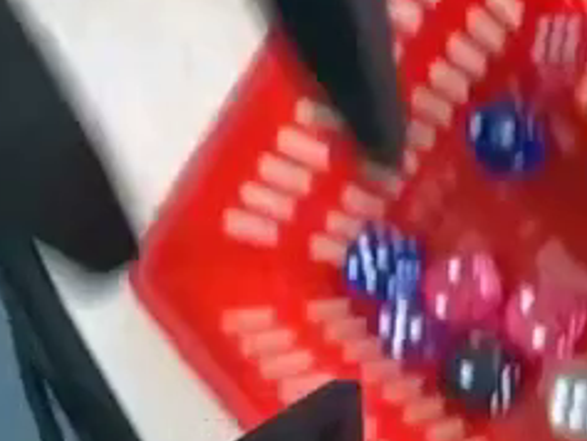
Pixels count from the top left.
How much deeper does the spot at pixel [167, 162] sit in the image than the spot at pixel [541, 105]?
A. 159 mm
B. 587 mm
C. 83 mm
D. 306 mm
C

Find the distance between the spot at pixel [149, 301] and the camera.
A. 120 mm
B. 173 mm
B

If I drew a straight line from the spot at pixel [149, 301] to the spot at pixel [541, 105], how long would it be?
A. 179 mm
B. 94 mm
B

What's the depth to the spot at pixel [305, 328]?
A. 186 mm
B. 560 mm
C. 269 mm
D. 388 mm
A

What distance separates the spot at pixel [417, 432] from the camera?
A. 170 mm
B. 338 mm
A

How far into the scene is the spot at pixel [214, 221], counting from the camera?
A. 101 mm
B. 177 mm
B

